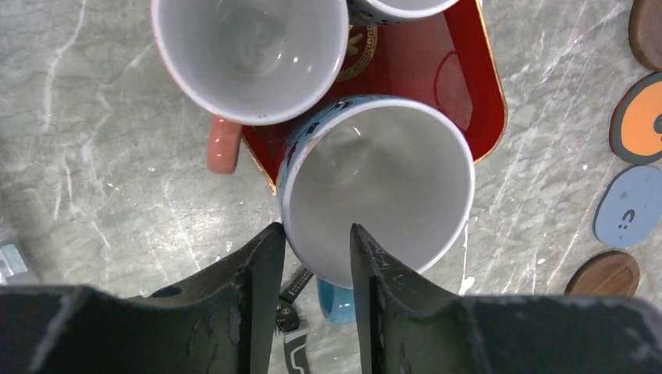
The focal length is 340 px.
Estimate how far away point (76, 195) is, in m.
0.205
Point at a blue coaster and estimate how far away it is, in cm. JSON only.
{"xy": [628, 213], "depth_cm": 32.5}
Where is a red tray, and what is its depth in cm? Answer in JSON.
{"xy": [424, 60], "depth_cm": 22.8}
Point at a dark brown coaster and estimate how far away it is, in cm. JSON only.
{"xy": [607, 276], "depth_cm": 34.4}
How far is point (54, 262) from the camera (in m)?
0.214
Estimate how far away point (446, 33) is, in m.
0.226
